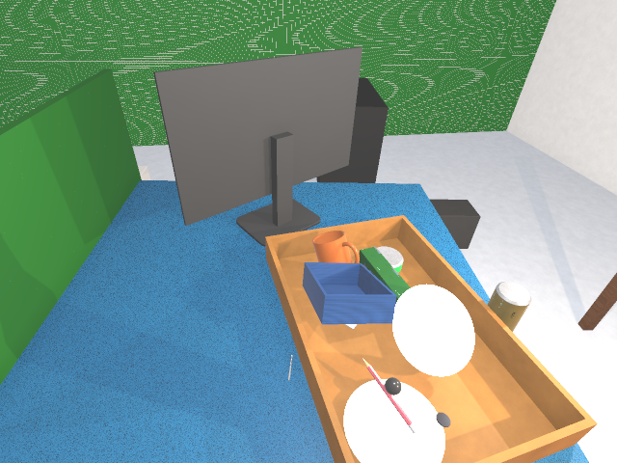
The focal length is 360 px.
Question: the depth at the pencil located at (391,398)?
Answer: 618 mm

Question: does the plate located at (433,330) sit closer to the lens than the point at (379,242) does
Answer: yes

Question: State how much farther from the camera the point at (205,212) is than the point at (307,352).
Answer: 251 mm

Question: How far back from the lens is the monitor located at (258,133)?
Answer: 879 mm

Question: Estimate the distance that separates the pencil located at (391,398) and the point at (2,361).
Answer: 706 mm

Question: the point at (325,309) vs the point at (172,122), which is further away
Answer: the point at (172,122)

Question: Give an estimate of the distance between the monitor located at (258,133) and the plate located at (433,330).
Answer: 598 mm

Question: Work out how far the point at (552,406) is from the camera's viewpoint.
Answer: 618 mm

